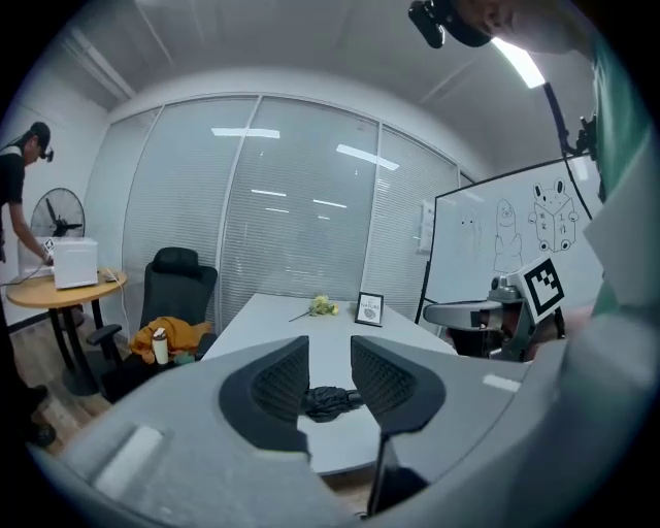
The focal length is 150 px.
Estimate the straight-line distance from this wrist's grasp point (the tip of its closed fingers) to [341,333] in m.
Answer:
0.648

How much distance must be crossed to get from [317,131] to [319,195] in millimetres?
587

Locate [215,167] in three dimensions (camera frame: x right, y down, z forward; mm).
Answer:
(-884, -730, 918)

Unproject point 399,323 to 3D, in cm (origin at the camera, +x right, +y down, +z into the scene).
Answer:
(42.2, 37.2, 87.4)

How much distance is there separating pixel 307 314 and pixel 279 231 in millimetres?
611

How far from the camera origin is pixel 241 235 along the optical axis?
1022 millimetres

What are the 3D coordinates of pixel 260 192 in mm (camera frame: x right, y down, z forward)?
(-513, -516, 1023)

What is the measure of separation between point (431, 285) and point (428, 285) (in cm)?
3.9

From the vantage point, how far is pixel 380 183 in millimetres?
1224

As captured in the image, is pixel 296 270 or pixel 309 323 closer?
pixel 309 323

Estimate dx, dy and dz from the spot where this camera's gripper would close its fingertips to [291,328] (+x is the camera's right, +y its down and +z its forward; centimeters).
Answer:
(-19.0, 25.1, 56.6)

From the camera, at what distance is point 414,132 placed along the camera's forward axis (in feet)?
4.245

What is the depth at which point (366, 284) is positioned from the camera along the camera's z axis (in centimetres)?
126.6

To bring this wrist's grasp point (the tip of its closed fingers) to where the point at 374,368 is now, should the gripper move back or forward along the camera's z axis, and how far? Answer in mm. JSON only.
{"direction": "back", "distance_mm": 24}

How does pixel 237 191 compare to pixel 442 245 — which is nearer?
pixel 237 191

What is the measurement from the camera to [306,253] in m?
1.138

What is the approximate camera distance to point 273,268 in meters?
1.094

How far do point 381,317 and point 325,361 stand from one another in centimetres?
47.2

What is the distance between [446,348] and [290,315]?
0.818 metres

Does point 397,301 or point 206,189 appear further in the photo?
point 397,301

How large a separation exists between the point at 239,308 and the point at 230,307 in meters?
0.074

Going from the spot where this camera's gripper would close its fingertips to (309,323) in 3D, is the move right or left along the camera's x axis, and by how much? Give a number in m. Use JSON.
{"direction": "left", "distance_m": 0.114}

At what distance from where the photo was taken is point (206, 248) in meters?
0.965

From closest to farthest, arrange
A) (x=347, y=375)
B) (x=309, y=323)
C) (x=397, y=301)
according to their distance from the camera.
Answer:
(x=347, y=375), (x=309, y=323), (x=397, y=301)

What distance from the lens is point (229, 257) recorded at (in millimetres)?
1013

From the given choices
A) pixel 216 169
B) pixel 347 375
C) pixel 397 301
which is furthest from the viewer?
pixel 397 301

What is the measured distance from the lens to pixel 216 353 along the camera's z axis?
1.304 ft
